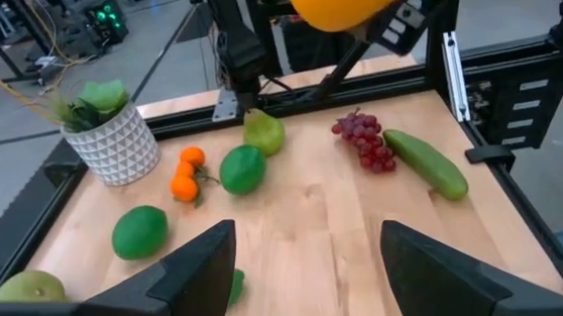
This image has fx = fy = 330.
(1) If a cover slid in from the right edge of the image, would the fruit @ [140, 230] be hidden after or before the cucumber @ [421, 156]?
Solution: after
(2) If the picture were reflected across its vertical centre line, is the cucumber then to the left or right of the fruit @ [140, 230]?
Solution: left
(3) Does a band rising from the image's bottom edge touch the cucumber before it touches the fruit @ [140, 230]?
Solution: no
